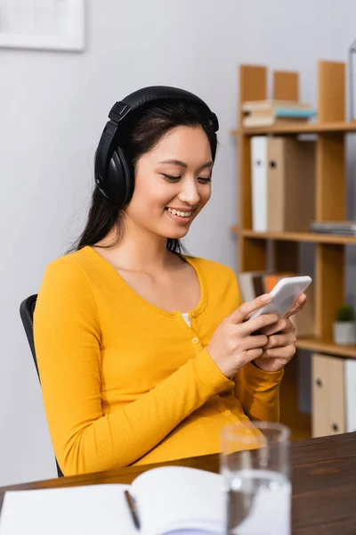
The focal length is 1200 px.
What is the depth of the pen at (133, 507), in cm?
171.0
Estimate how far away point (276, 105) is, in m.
3.526
